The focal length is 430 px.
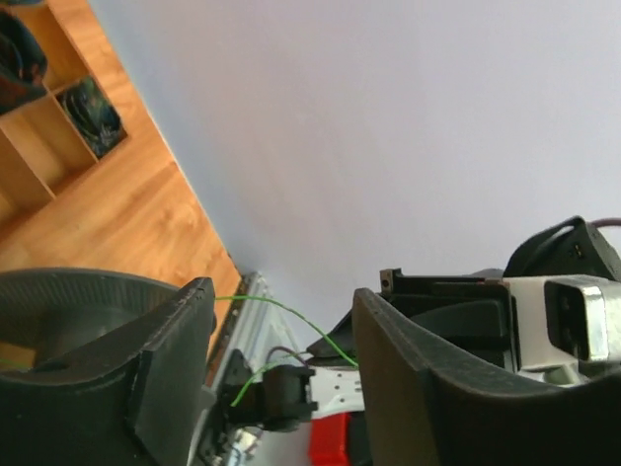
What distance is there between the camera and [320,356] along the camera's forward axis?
27.2 centimetres

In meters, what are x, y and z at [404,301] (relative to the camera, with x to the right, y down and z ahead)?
(0.067, 0.049, 0.311)

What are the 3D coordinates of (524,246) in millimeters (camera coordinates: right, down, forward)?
(167, 10, 342)

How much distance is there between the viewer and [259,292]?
2.923 feet

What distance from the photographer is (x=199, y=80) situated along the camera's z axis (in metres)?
0.73

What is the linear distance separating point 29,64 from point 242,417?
521mm

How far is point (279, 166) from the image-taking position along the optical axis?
79.5 centimetres

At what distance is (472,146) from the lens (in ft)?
2.43

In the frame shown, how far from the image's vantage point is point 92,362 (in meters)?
0.07

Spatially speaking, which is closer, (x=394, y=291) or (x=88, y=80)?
(x=394, y=291)

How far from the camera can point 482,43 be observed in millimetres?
660

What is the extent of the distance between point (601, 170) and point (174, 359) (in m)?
0.83

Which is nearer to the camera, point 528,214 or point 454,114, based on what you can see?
point 454,114

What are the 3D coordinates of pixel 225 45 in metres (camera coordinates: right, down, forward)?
(-0.141, -0.309, 0.697)

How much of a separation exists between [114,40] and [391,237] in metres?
0.61

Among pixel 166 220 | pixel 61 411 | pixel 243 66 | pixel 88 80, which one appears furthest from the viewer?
pixel 243 66

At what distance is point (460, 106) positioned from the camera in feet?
2.33

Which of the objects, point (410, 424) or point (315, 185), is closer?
point (410, 424)

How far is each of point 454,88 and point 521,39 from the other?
0.11 meters

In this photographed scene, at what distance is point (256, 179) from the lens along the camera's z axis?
81.5cm

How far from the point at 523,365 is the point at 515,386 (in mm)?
240

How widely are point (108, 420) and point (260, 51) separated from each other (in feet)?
2.35

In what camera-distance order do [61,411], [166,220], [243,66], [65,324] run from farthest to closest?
[243,66] > [166,220] > [65,324] > [61,411]
